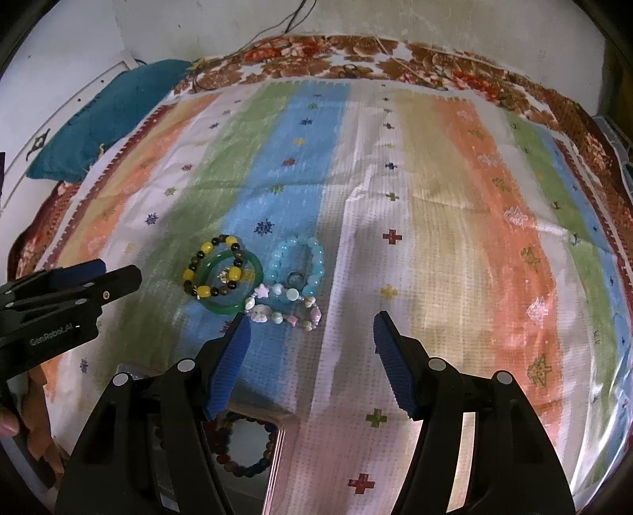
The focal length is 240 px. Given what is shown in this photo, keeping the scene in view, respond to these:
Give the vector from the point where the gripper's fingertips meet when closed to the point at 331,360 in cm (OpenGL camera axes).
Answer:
(1.2, -4.7, -6.0)

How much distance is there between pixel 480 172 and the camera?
0.958 ft

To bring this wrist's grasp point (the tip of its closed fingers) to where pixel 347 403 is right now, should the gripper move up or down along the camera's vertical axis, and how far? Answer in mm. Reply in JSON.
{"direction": "down", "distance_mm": 79}

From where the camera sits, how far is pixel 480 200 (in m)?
0.260

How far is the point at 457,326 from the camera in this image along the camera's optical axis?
19.3 cm

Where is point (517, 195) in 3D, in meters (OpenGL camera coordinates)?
(0.309, 0.097, -0.268)

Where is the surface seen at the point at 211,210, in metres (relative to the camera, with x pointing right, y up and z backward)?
(-0.136, 0.063, -0.294)

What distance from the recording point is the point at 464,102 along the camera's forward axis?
410mm

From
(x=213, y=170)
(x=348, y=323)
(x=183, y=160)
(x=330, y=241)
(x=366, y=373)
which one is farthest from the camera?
(x=183, y=160)

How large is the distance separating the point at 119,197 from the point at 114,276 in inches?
14.01

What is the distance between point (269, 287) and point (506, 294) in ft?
0.814

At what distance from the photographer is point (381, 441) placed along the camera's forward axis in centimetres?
14.4

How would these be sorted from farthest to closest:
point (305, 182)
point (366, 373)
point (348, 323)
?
point (305, 182) > point (348, 323) > point (366, 373)

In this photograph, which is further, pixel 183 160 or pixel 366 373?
pixel 183 160

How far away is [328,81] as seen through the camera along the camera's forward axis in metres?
0.479

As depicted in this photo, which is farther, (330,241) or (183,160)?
(183,160)

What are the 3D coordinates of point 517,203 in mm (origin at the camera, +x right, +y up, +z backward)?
(295, 81, -259)

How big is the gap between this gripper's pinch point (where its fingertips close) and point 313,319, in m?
0.078

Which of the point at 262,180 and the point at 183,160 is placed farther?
the point at 183,160

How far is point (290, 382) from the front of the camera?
186mm

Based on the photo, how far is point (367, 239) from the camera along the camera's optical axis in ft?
0.799

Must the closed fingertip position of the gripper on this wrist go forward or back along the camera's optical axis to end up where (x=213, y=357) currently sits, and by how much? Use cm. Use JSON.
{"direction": "back", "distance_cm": 4.8}

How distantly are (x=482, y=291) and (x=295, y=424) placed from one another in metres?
0.214

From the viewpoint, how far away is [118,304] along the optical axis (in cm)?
22.5

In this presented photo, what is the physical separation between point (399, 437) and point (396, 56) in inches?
33.09

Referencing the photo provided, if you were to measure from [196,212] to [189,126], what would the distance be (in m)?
0.292

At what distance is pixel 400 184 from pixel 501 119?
42.5 centimetres
